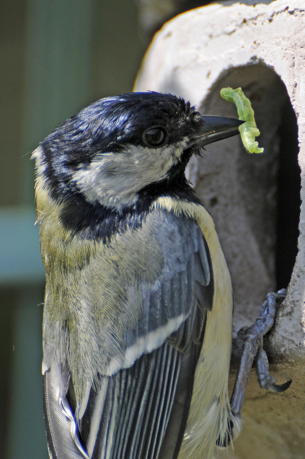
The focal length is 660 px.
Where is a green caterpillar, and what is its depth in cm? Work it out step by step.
Pixel: (245, 116)
Edge pixels: (231, 87), (257, 152)
Size in the image = √((257 - 231)² + (152 - 87)²) = 70 px
Physical size ≈ 1.1 cm
Depth = focal length × physical size / size in the image = 660 × 1.1 / 70 = 10.4 cm
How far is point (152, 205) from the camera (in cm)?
10.5
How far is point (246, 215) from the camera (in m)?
0.13
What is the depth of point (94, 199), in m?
0.10
